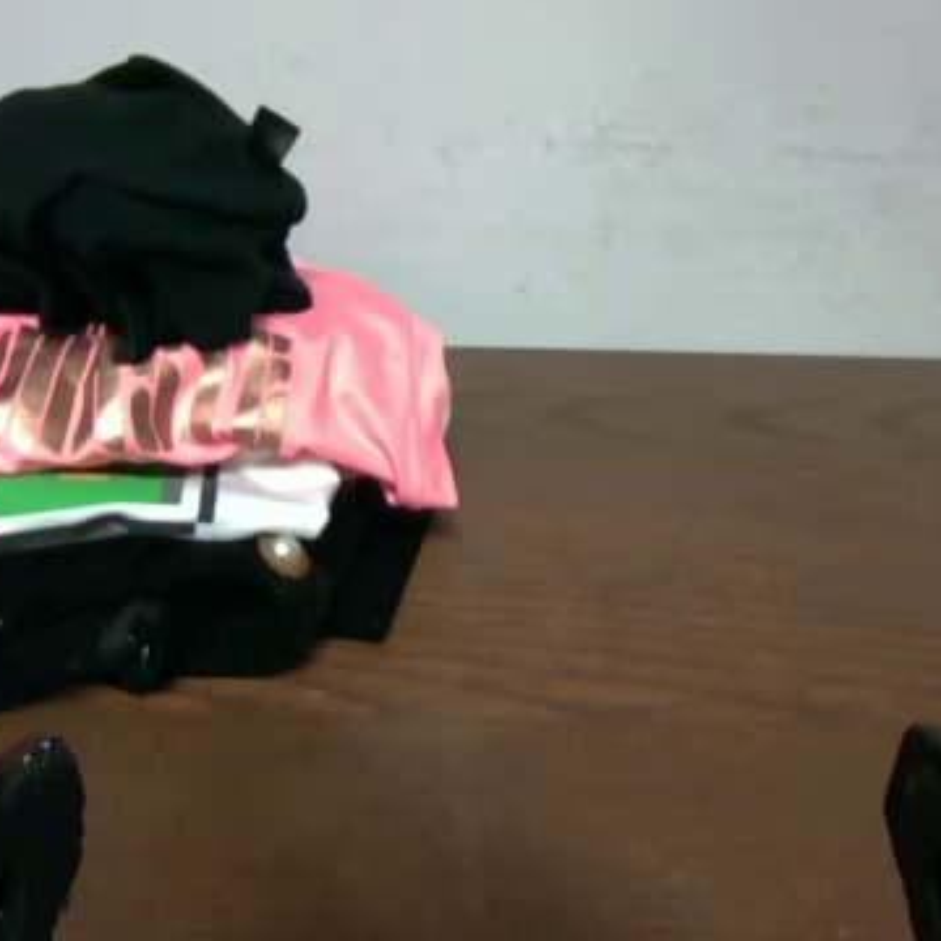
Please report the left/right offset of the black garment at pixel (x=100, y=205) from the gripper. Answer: Left by 12.9 centimeters.
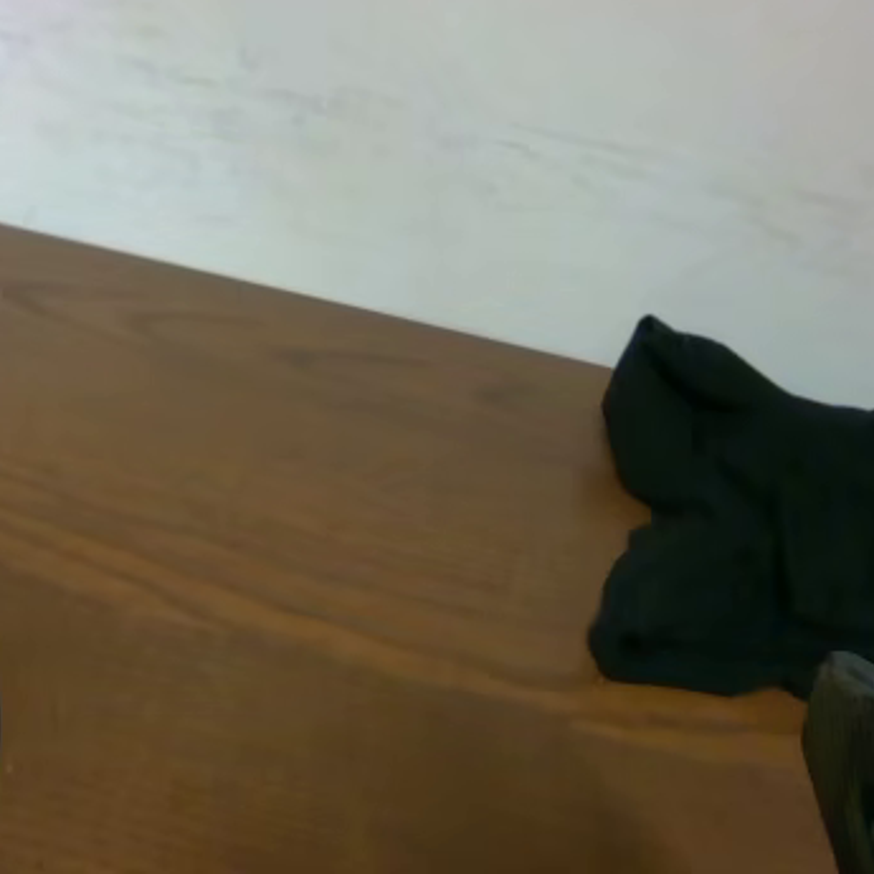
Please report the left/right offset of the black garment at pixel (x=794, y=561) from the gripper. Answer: Right by 18.4 centimeters.
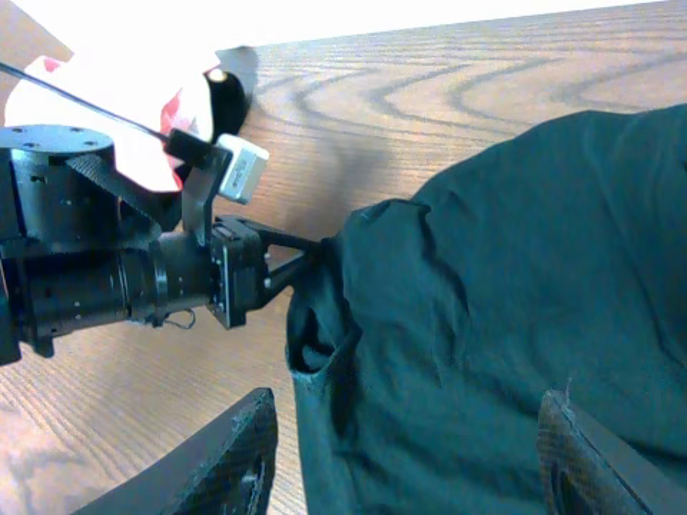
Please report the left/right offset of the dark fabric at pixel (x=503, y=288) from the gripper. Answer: Right by 6.6 centimeters.
